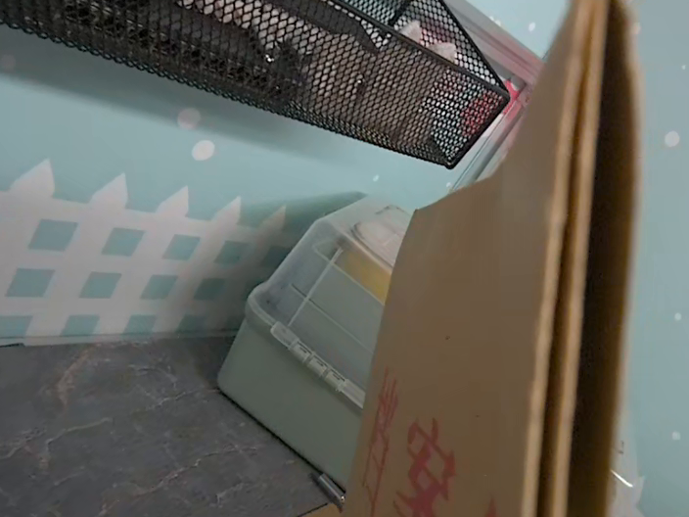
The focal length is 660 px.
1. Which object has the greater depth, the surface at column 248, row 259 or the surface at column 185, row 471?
The surface at column 248, row 259
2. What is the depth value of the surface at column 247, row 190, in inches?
28.7in
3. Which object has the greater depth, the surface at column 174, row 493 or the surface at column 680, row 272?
The surface at column 680, row 272
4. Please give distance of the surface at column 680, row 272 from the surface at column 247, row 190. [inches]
19.9in
